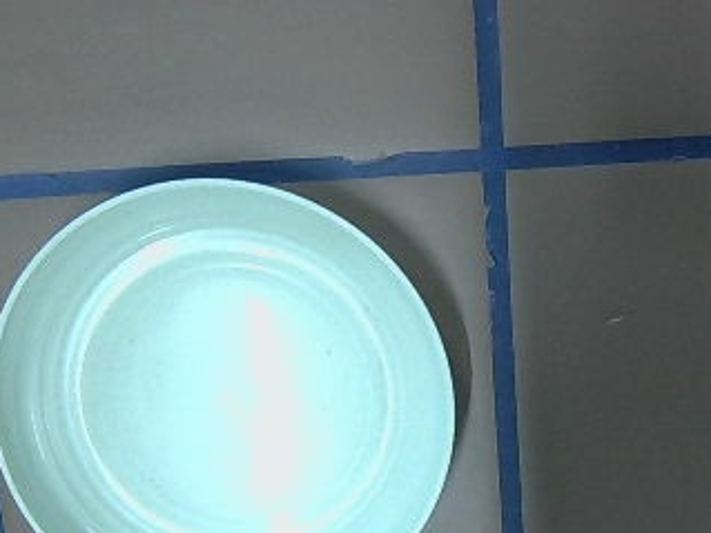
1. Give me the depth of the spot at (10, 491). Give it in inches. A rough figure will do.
~20in
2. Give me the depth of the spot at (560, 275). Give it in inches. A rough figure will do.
~18in
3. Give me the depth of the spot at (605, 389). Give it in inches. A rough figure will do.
~18in
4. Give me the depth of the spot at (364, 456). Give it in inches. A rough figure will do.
~18in
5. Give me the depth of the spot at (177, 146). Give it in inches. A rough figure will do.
~18in
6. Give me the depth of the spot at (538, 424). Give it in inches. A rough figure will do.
~18in
